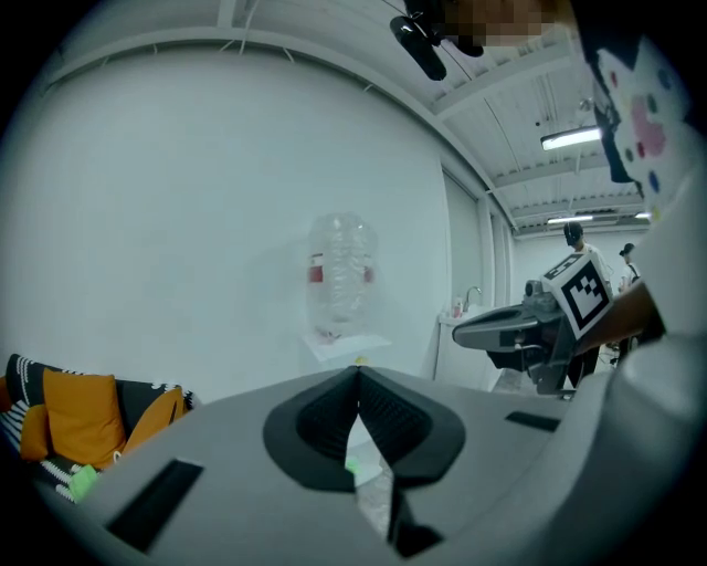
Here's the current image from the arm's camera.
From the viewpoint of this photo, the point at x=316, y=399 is 6.5 centimetres away.
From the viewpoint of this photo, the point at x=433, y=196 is 128.4 centimetres away.
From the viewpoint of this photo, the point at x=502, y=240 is 272.7 centimetres away.
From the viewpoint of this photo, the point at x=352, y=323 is 60.1 centimetres away.
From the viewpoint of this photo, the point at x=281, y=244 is 67.2 centimetres away.
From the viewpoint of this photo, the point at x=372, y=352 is 55.6 centimetres away.
